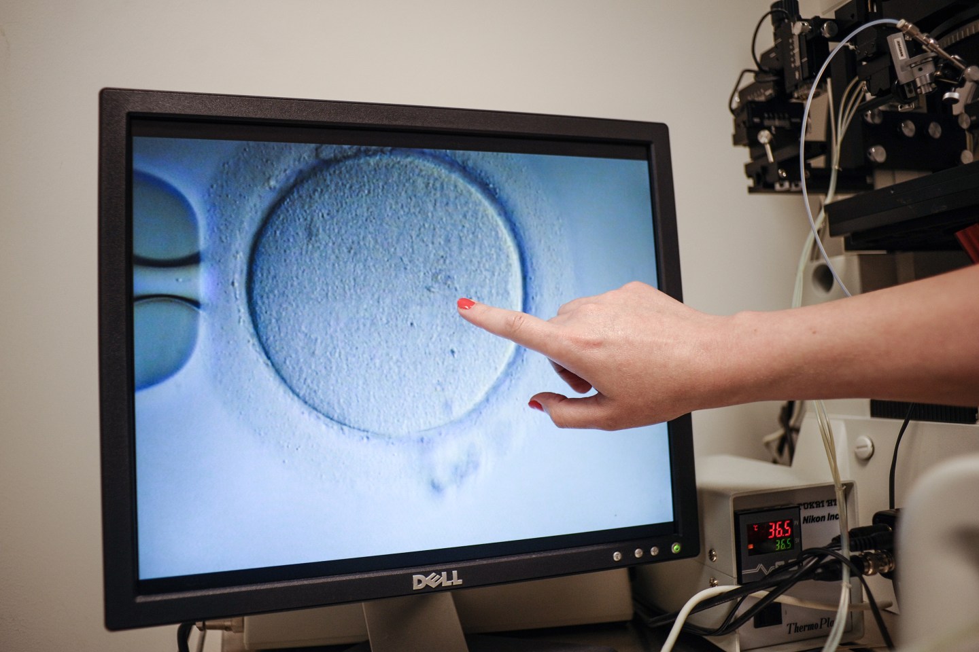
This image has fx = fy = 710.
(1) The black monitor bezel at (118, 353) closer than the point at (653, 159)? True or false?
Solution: True.
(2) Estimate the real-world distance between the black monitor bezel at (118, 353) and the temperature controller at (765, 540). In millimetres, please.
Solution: 487 millimetres.
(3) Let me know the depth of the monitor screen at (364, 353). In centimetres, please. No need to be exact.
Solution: 50 centimetres.
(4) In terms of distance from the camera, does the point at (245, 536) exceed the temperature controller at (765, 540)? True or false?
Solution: False.
